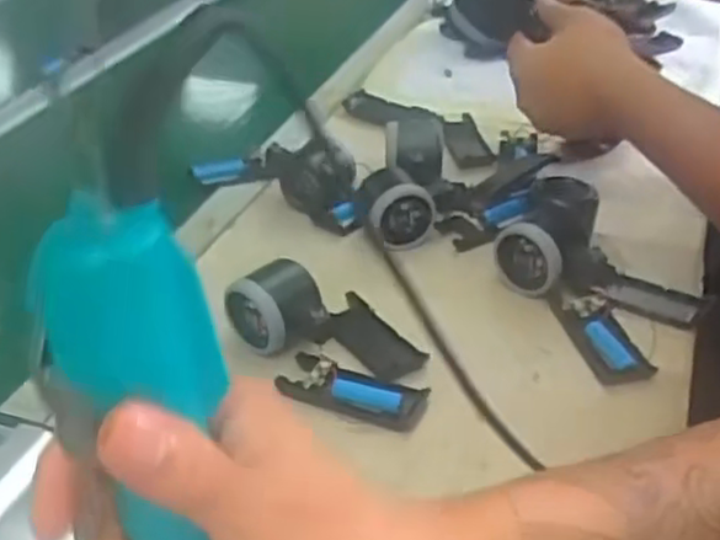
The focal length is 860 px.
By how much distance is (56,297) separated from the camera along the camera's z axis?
0.714ft

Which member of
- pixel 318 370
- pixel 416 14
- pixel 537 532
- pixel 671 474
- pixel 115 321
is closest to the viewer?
pixel 115 321

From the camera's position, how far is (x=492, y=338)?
634 mm

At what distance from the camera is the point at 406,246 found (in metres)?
0.76

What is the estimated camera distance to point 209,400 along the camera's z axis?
0.25 meters

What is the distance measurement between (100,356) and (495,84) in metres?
0.90

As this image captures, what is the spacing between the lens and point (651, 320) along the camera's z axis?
65.4 cm

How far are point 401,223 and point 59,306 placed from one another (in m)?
0.55

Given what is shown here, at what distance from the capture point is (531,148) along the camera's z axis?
2.886 feet

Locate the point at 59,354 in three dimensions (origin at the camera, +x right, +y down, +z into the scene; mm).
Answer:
(-79, 23, 223)

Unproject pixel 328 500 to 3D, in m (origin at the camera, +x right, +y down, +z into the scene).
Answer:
(-0.010, 0.074, 0.270)

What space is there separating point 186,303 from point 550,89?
1.648 ft

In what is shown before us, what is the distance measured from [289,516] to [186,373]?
0.05 m

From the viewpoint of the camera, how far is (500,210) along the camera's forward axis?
77.5 cm

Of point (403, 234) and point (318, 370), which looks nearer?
point (318, 370)

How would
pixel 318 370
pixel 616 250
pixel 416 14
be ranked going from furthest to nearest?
pixel 416 14, pixel 616 250, pixel 318 370

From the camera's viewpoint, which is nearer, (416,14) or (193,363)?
(193,363)

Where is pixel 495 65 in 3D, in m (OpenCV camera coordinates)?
(0.165, -0.248, 1.089)

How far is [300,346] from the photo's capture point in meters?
0.62

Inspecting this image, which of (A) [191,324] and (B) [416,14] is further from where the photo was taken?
(B) [416,14]

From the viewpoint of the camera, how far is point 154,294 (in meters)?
0.23
